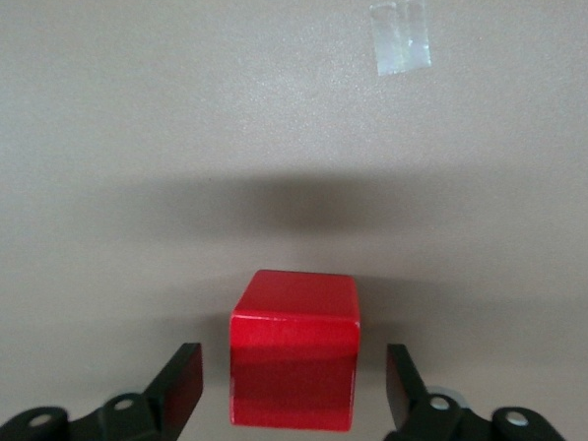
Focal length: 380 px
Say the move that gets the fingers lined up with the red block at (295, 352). 0.002 meters to the right, 0.012 meters up.
